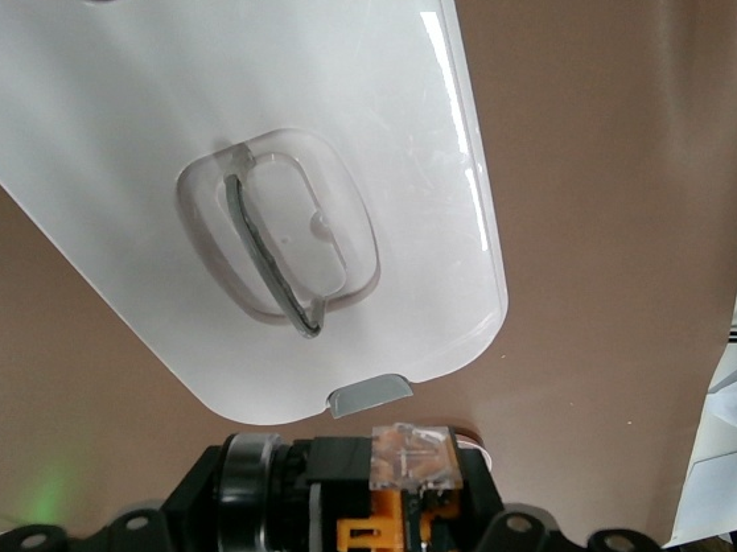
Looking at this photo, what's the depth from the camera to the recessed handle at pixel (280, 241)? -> 29.7 cm
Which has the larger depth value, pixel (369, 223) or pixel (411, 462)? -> Pixel (369, 223)
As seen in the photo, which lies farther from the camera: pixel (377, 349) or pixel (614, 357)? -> Pixel (614, 357)
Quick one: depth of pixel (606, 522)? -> 95.7 cm
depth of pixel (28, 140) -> 24.2 cm
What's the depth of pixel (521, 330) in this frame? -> 58.9 cm
